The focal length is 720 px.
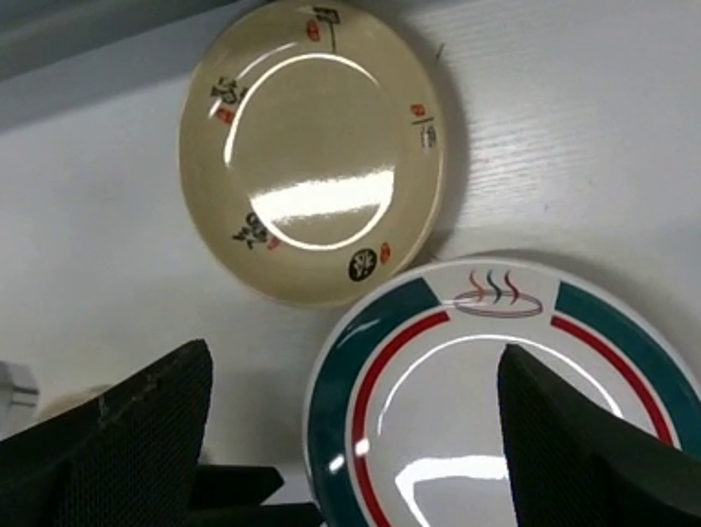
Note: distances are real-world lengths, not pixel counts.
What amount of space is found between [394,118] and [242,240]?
0.354ft

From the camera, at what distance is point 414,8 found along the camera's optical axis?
0.335 metres

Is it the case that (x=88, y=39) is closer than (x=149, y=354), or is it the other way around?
(x=88, y=39)

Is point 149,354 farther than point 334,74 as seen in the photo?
Yes

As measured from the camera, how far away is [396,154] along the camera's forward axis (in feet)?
1.133

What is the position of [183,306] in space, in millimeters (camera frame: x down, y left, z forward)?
(25, 97, 424)

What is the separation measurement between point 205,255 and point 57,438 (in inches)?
12.66

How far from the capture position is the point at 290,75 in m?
0.366

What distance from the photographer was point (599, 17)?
0.980 ft

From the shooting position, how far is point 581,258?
0.317 meters

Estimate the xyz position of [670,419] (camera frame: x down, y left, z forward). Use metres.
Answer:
(0.066, -0.135, 0.296)

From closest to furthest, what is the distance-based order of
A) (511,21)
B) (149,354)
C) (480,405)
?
1. (511,21)
2. (480,405)
3. (149,354)

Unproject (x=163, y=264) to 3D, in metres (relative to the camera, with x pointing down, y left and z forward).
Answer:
(0.001, 0.109, 0.426)

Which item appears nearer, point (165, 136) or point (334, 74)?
point (334, 74)

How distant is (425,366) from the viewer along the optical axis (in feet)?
1.167

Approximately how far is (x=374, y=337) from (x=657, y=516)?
294mm

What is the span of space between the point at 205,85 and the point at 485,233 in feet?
0.542

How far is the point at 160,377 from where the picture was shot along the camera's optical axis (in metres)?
0.121

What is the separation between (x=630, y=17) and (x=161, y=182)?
263 millimetres

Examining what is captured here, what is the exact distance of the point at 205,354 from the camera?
14.8 centimetres

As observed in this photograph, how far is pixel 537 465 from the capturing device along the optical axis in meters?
0.106

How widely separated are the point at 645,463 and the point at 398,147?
27.3cm

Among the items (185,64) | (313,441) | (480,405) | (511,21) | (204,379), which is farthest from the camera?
(185,64)
